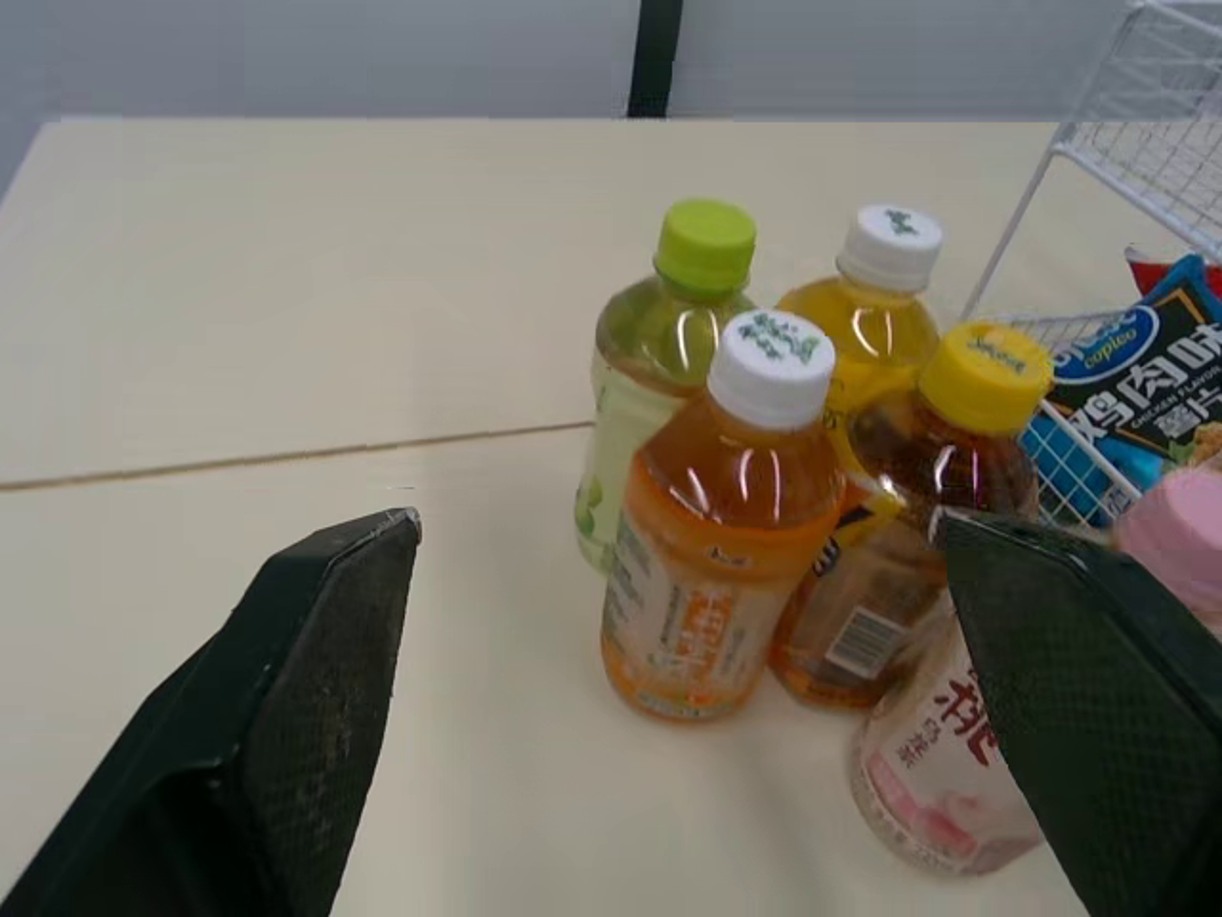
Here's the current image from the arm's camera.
1. Would the pink-capped bottle @ (x=955, y=765) be cut away before the middle if you cropped the photo bit by bit from its left side?
(A) yes (B) no
B
2. If this image were a map with north pointing down, which of the pink-capped bottle @ (x=955, y=765) or the white-capped orange bottle @ (x=716, y=554) would lie further north?
(A) the white-capped orange bottle (B) the pink-capped bottle
B
3. Sorting the white-capped orange bottle @ (x=716, y=554) and the pink-capped bottle @ (x=955, y=765) by pixel x in descending order, which comes first, the white-capped orange bottle @ (x=716, y=554) or the pink-capped bottle @ (x=955, y=765)?
(A) the pink-capped bottle (B) the white-capped orange bottle
A
